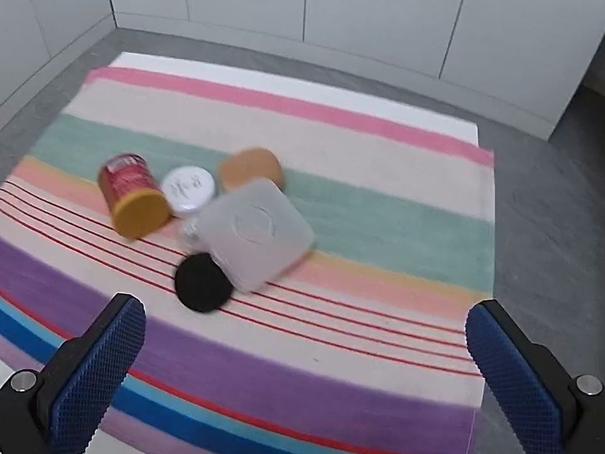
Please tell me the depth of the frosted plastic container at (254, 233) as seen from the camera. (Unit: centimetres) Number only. 31.9
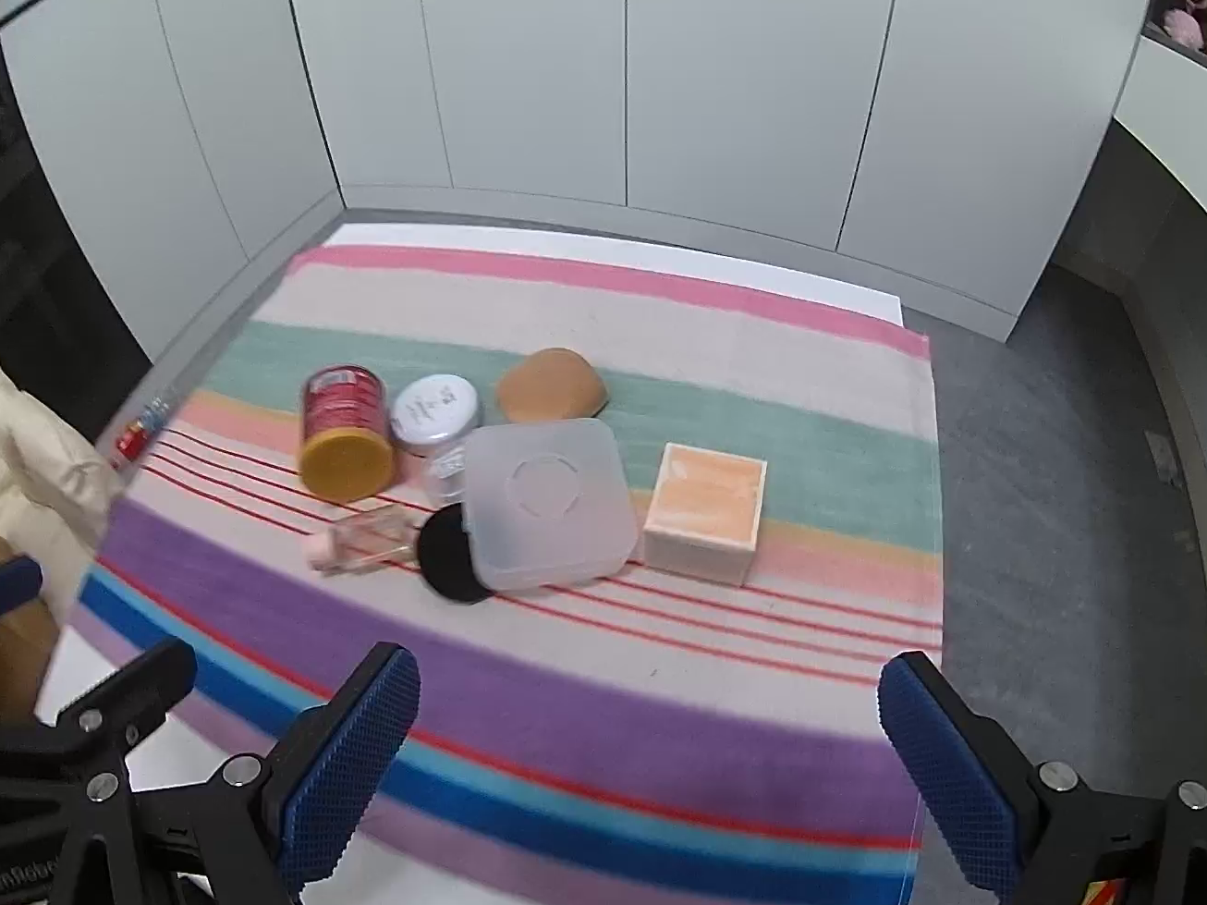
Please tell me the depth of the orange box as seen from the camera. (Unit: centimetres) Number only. 25.5
